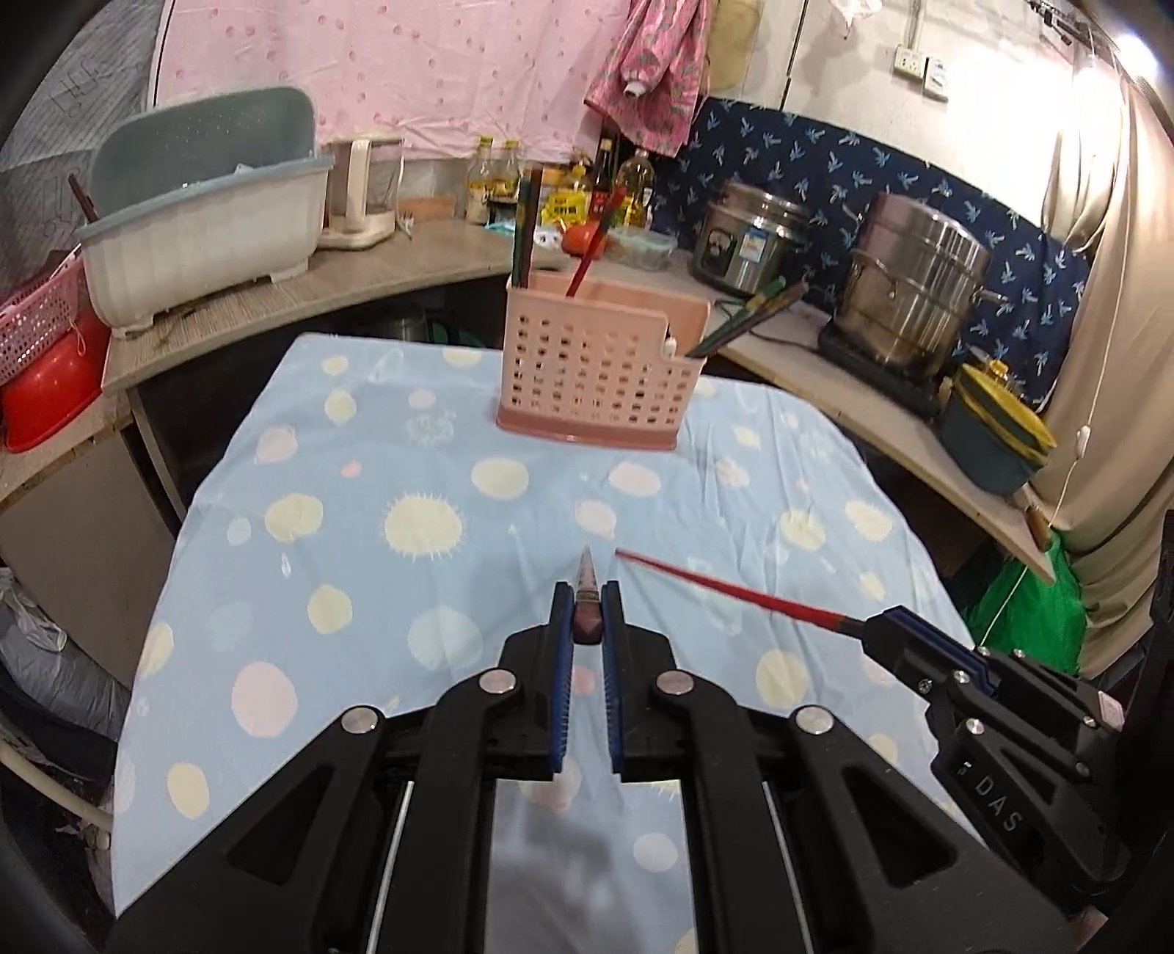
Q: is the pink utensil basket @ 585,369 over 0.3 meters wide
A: no
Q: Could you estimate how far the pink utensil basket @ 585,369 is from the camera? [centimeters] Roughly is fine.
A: It's about 40 centimeters away.
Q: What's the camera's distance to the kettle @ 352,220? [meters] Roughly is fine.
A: It's roughly 0.63 meters from the lens.
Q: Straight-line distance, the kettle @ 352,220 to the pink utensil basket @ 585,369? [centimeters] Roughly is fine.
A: Roughly 59 centimeters in a straight line.
